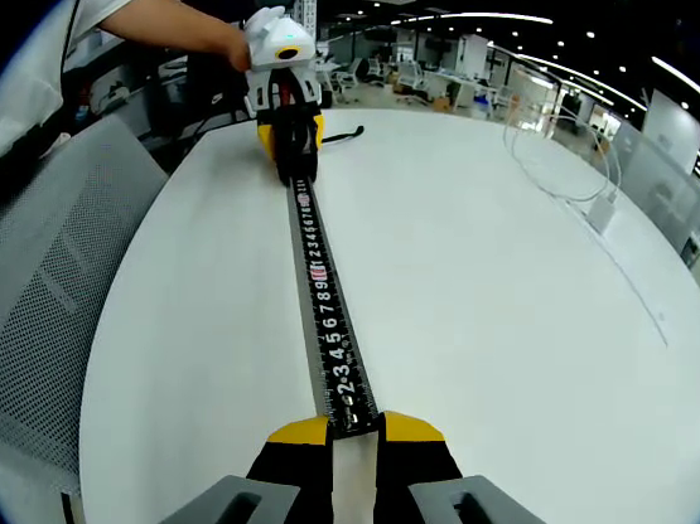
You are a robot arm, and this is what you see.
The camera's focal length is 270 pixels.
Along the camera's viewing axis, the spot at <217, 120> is 916 millimetres out.
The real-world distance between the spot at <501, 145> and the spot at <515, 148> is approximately 41 millimetres.
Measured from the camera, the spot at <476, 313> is 171 millimetres away.
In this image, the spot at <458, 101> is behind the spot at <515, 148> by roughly 3217 millimetres.
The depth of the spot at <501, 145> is 464 millimetres.
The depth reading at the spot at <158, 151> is 891 millimetres.
